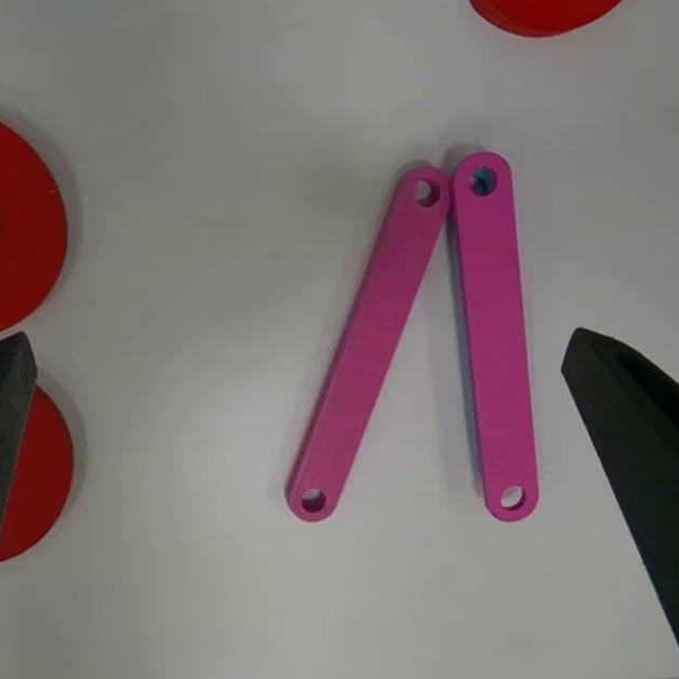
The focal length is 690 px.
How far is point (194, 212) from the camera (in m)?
0.228
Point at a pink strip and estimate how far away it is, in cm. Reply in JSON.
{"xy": [414, 218], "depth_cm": 22.9}
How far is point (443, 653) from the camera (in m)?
0.276
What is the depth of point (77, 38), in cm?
21.3
